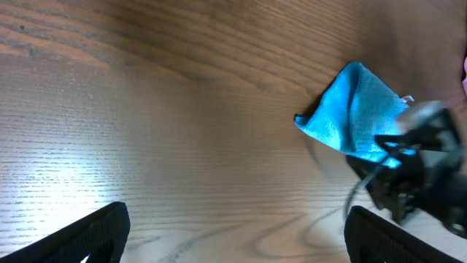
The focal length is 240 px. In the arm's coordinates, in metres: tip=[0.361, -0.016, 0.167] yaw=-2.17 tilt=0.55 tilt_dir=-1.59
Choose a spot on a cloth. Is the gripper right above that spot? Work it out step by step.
Cloth: pixel (360, 107)
Spot straight below the gripper: (156, 137)
Error right in the picture ≈ 0.299 m
Error up in the picture ≈ 0.029 m
Picture right, in the arm's axes = (cos(yaw), sin(yaw)) = (cos(-2.17), sin(-2.17)) = (-0.564, -0.826)
Picture up, in the arm's axes = (-sin(yaw), cos(yaw)) = (0.826, -0.564)
Move = error right * picture right + error up * picture up = 0.299 * (-0.564, -0.826) + 0.029 * (0.826, -0.564) = (-0.145, -0.263) m
Goal = tip + move = (0.361, -0.016) + (-0.145, -0.263) = (0.216, -0.279) m
Distance to move = sqrt((-0.145)^2 + (-0.263)^2) = 0.300 m
Lined up (within 0.02 m)? 0.300 >= 0.02, so no
